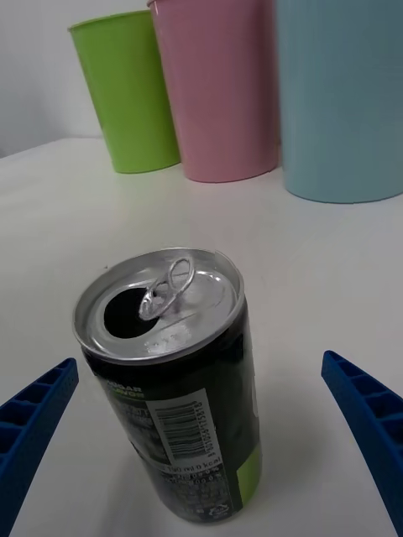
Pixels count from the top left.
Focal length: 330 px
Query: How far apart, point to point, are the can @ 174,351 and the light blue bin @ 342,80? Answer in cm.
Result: About 32.3 cm.
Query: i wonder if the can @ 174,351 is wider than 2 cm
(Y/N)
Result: Y.
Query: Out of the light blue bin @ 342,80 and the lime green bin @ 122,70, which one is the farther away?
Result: The lime green bin.
